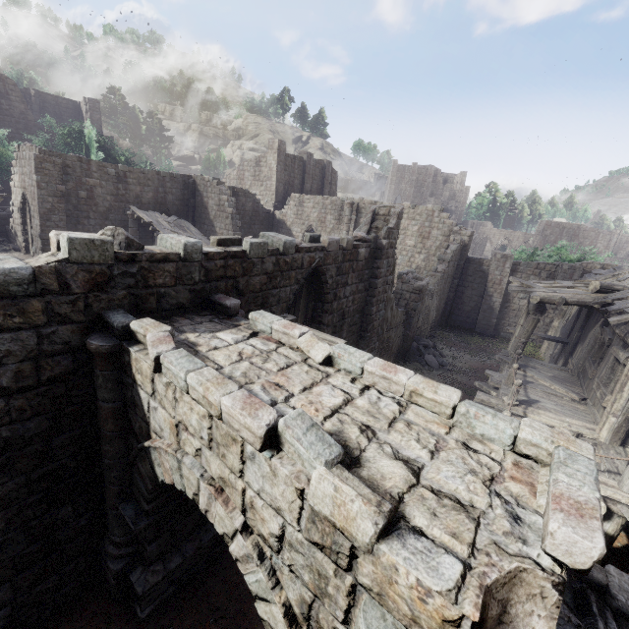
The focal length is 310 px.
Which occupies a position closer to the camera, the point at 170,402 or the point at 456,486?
the point at 456,486

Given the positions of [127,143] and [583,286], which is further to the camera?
[127,143]

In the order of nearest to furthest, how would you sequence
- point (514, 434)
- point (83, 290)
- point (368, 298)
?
point (514, 434) → point (83, 290) → point (368, 298)

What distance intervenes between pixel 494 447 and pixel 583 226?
7749 cm

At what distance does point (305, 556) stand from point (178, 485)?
6.59ft

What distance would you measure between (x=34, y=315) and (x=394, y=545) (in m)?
4.64

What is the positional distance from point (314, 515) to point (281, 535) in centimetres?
57

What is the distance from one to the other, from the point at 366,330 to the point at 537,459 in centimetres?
937

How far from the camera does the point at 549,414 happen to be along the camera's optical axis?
8828 mm

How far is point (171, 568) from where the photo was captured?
545 cm

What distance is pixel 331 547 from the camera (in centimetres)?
232

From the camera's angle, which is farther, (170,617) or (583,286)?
(583,286)

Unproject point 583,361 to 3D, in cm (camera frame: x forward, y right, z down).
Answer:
(1171, 1001, 174)

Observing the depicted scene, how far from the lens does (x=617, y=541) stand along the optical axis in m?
7.94

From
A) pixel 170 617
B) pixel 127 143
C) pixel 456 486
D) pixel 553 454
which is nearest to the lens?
pixel 456 486

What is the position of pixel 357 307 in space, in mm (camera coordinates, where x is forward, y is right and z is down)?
(11609, 1578, -272)

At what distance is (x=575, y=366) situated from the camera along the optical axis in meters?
12.0

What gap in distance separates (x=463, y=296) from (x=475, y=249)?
4877 centimetres

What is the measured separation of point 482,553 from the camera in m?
2.05

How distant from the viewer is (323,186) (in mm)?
40125

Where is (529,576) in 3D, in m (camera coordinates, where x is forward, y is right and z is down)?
(1.99, 1.36, 1.66)

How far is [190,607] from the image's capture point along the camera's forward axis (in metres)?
5.49

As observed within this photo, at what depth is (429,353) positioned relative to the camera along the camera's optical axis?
1794 cm
